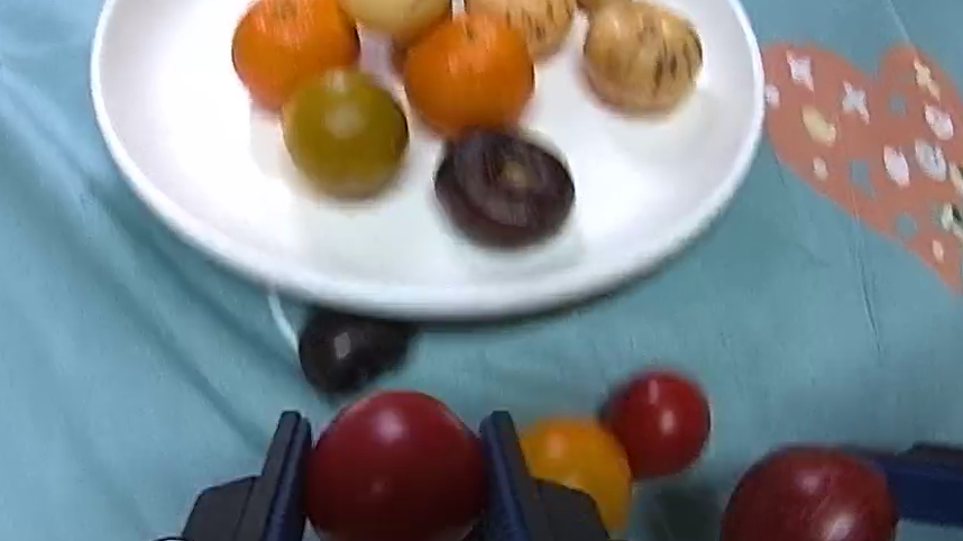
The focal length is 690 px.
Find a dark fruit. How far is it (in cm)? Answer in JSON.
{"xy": [501, 188], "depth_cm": 20.7}
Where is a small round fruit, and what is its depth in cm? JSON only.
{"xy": [345, 131], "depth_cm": 20.6}
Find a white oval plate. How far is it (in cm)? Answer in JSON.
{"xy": [208, 162], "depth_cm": 23.2}
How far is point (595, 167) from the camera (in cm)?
23.9
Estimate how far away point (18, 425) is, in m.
0.195
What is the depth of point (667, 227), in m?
0.195
